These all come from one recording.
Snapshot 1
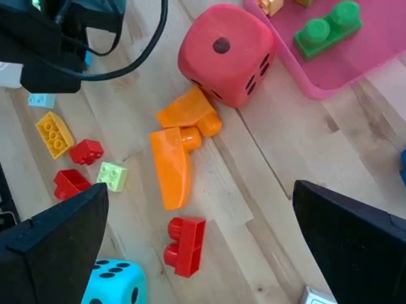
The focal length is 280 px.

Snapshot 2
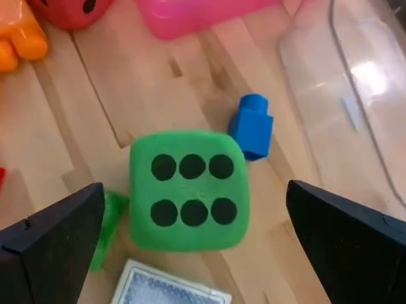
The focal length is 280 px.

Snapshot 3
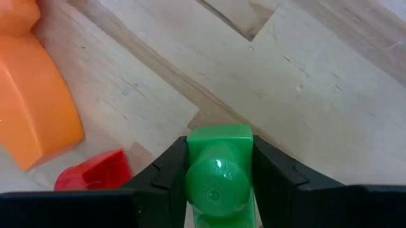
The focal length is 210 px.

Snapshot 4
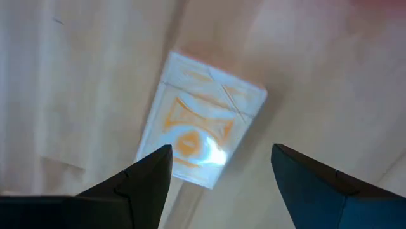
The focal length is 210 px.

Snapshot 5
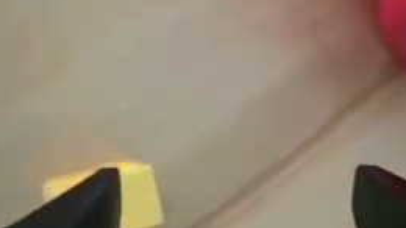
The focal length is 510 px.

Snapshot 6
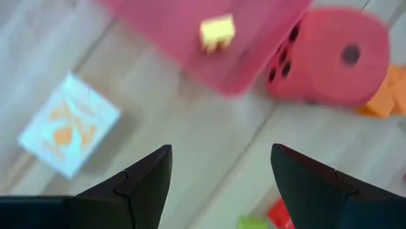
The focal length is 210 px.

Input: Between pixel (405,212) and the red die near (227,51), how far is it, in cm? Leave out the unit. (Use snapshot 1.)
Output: 24.6
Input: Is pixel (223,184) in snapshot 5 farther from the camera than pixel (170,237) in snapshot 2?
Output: Yes
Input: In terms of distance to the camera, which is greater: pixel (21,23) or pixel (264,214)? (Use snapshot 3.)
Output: pixel (21,23)
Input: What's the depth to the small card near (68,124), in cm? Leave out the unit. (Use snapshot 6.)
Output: 21.6
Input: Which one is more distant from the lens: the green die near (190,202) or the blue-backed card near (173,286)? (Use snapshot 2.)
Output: blue-backed card
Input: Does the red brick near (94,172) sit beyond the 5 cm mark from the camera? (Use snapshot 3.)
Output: Yes
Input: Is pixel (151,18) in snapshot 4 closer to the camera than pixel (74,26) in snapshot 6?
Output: Yes
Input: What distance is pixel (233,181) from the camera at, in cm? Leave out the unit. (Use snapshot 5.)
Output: 21.0
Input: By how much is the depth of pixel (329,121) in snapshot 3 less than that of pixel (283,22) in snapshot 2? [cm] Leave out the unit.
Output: 21.3
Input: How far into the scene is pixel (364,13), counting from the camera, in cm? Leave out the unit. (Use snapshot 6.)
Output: 17.1
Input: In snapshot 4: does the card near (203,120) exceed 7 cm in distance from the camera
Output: Yes
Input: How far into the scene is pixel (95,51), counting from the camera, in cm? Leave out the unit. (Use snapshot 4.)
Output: 14.2
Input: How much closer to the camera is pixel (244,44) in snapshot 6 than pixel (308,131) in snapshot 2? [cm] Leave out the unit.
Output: 5.3
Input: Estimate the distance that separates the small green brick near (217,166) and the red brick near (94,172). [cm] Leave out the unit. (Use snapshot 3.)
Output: 7.4
